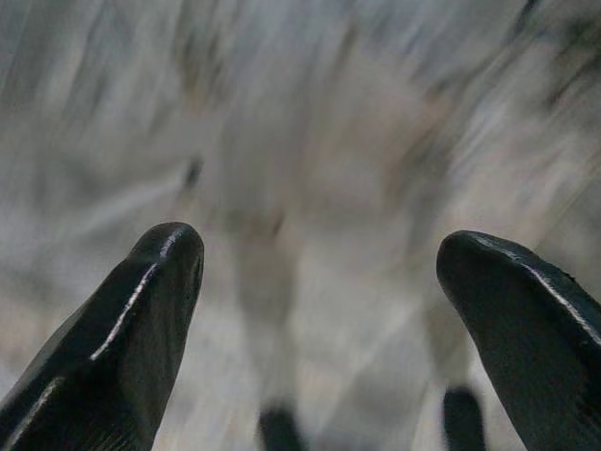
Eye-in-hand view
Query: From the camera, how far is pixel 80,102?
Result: About 81.2 cm
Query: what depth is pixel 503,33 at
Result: About 85.9 cm
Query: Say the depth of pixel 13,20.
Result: About 84.4 cm
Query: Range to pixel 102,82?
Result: About 81.7 cm
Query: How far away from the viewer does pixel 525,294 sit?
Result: About 7.1 cm
